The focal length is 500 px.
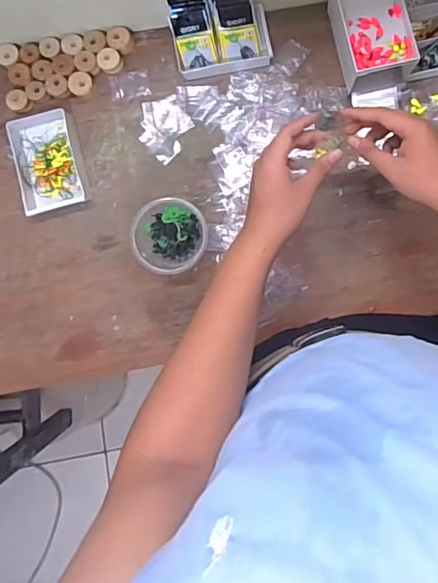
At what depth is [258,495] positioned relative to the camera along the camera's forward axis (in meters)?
0.297

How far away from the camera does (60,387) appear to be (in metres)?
1.308

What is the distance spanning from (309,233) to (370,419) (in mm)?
415

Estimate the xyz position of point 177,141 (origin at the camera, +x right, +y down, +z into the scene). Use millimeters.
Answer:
(-59, -228, 729)

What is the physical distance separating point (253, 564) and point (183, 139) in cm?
59.0

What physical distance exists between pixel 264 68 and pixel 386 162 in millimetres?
302

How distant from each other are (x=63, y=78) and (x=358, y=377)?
0.604 m

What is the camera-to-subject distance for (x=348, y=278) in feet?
2.330

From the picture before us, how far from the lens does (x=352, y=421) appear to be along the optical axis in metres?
0.339

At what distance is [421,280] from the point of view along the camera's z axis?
703 mm

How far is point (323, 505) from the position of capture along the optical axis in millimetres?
272

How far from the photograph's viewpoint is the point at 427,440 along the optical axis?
11.50 inches

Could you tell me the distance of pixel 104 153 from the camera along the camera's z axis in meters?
0.749

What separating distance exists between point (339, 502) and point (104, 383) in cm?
111.2

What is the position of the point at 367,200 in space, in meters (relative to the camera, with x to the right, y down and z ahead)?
(0.221, -0.137, 0.697)

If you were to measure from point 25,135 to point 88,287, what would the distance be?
241 mm

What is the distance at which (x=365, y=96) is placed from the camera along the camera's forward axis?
663 mm

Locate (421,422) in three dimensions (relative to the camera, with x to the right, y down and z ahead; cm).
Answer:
(12.6, 7.7, 31.1)
